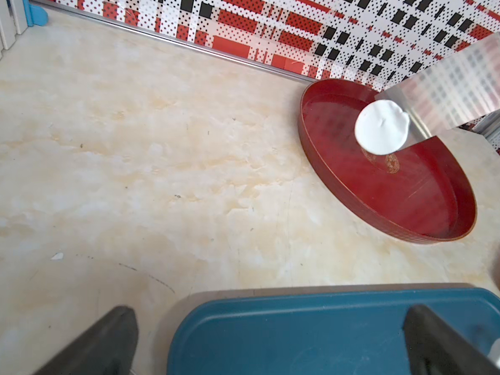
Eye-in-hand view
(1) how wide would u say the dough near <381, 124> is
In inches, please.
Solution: 2.5 inches.
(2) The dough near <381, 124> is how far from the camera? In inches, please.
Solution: 14.0 inches.
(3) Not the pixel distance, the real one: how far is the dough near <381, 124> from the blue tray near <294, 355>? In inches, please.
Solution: 10.2 inches.
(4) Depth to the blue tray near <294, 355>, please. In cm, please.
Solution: 21.5 centimetres.
